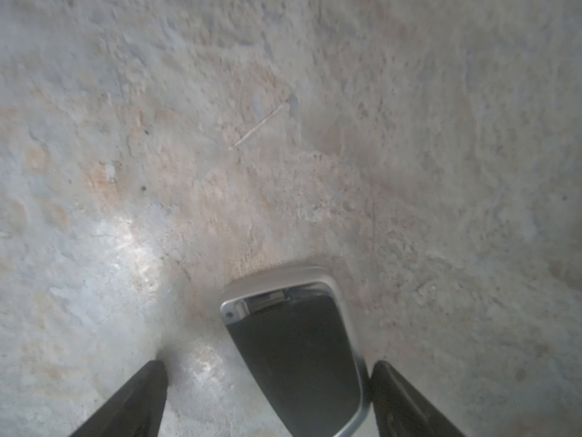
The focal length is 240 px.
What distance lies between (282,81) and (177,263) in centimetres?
7.4

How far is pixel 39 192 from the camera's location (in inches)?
3.13

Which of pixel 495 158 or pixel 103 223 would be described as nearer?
pixel 103 223

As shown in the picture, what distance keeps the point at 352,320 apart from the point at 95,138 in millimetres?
119

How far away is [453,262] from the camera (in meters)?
0.111

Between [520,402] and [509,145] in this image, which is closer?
[509,145]

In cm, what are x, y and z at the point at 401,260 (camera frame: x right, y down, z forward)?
(4.5, 1.7, 10.7)

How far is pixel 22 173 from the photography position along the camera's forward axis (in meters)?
0.078

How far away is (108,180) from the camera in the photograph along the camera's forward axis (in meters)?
0.083

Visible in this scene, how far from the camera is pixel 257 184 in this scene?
92 millimetres

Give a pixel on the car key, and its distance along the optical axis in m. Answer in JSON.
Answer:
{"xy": [296, 352], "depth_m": 0.087}

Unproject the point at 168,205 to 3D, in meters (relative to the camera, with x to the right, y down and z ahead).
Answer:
(-0.046, -0.005, 0.088)

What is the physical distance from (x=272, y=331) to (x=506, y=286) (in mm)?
106

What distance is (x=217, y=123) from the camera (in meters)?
0.087

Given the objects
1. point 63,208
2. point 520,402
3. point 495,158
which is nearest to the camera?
point 63,208

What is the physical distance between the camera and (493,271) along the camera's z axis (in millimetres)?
114

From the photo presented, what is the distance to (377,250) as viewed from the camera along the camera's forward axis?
10.4 centimetres

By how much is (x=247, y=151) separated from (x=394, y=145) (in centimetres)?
5.6
